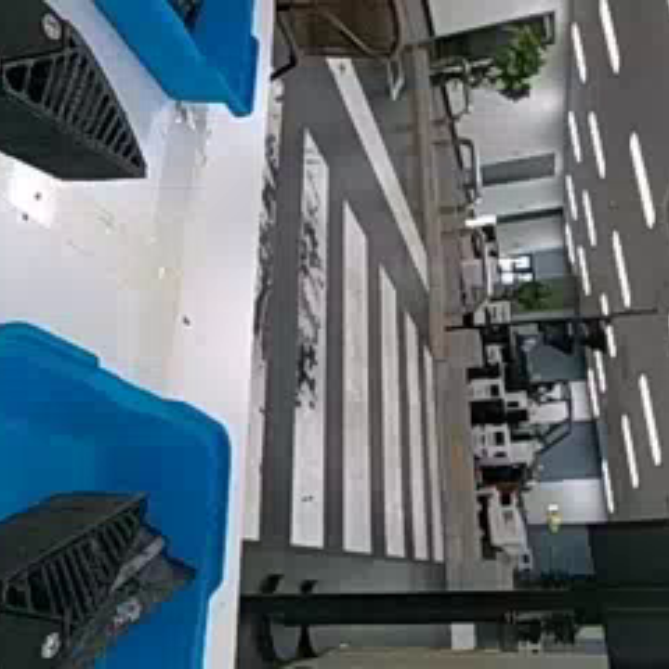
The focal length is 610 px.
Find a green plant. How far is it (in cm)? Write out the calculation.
Location: (517, 62)
Endpoints: (496, 53), (536, 73)
Span in pixels = √((536 - 496)² + (73 - 53)²) = 45 px
Physical span ≈ 54.9 cm
Depth = focal length · physical span / span in pixels = 610 · 54.9 / 45 = 744.2 cm
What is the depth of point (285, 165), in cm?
307.7
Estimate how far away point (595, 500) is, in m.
9.766
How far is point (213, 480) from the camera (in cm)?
45.9
